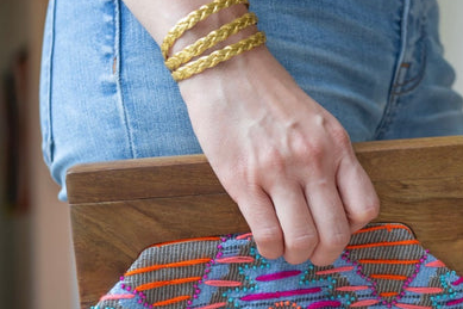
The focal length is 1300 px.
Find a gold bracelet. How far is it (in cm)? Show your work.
Pixel: (219, 56)
Edges: (173, 78), (266, 36)
Size in the image = √((266 - 173)² + (78 - 36)²) = 102 px
Physical size ≈ 5.6 cm
Depth = focal length · physical size / size in the image = 1300 · 5.6 / 102 = 71.4 cm
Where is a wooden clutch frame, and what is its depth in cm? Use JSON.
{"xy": [206, 208], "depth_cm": 73.5}
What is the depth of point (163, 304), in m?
0.742
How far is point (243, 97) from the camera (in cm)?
71.2
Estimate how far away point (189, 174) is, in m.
0.723
